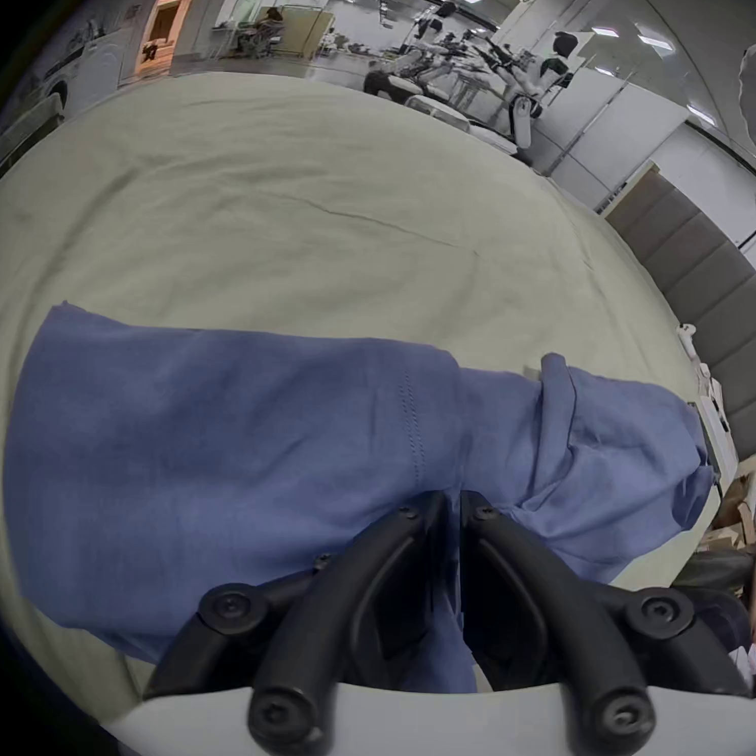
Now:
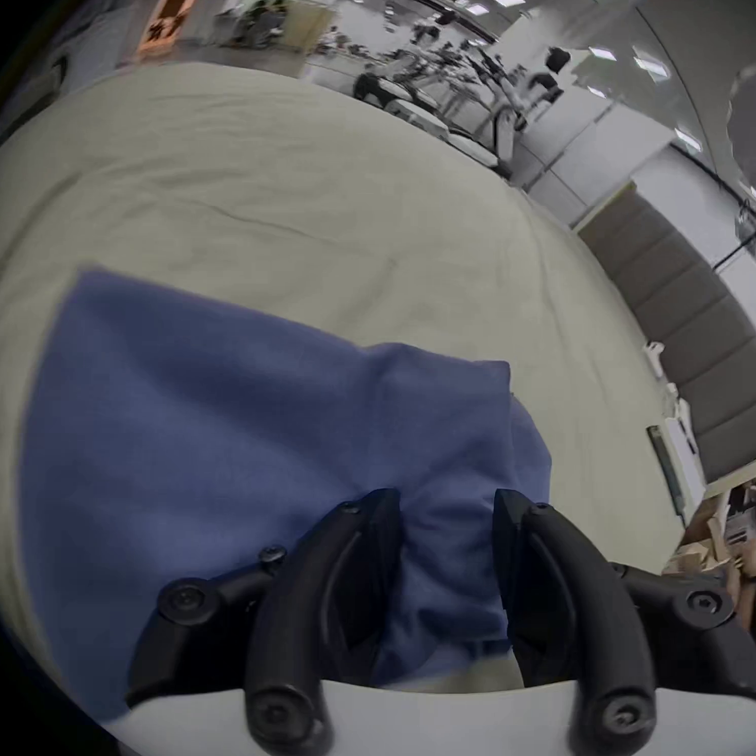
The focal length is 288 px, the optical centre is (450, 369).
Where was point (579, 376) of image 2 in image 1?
[628, 356]
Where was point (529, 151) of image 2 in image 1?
[545, 137]
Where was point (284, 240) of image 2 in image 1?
[378, 236]
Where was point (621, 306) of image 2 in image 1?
[653, 289]
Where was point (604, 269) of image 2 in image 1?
[634, 253]
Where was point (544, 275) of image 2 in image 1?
[587, 262]
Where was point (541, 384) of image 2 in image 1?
[602, 362]
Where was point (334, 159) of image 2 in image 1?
[391, 159]
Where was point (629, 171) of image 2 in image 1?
[648, 151]
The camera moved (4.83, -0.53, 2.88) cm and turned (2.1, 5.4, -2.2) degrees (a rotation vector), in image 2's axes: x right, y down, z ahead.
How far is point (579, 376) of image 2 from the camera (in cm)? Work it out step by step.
Match in image 1: (628, 356)
Lens distortion: too large to triangulate
Depth ≈ 33.2 cm
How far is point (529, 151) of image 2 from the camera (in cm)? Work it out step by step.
Match in image 1: (545, 137)
Lens distortion: too large to triangulate
Depth ≈ 298.6 cm
